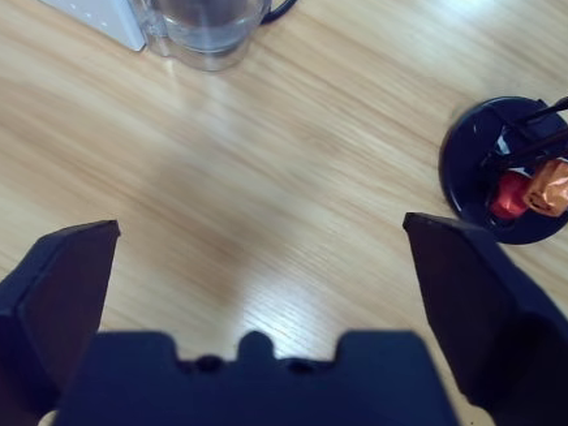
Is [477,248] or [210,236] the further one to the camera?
[210,236]

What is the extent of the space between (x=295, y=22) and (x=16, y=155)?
0.227 meters

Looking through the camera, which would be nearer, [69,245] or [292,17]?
[69,245]

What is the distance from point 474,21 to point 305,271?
0.773ft

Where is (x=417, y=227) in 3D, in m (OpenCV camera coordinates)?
(0.038, 0.004, 0.113)

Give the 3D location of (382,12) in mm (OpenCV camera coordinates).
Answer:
(75, -153, 314)

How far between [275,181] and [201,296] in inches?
3.94

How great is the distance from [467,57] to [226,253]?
23.9cm

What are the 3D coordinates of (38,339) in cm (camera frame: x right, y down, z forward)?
(-4.9, 2.5, 7.2)

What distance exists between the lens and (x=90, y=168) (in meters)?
0.273

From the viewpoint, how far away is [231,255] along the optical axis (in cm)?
27.9

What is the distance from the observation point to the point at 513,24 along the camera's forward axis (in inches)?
12.85

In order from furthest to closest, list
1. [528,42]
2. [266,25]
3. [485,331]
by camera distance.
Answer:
[528,42] → [266,25] → [485,331]

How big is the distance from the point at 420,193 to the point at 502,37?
14.2 centimetres

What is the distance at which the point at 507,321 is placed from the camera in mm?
78

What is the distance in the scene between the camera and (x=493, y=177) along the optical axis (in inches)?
11.36

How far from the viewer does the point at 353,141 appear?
30.0 centimetres

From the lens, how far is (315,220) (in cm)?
29.0

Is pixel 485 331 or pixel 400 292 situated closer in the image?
pixel 485 331

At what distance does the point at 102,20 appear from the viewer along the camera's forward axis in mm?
261

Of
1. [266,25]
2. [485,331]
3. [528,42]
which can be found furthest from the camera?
[528,42]

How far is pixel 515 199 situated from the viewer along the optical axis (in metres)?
0.266

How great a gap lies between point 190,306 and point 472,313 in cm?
21.7
